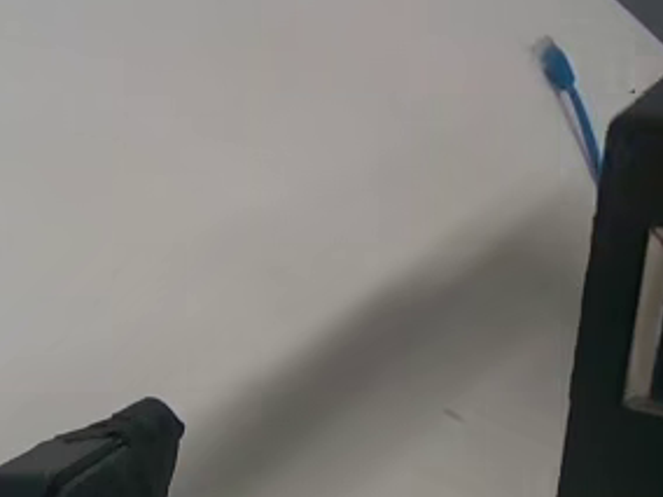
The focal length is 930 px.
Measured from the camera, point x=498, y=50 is 47.6 centimeters away.
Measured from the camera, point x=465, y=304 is 30.2 centimeters away.
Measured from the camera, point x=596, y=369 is 7.8 centimeters away.
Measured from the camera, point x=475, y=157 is 37.9 centimeters away.
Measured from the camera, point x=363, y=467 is 22.6 centimeters away.
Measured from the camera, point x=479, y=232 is 33.9 centimeters away.
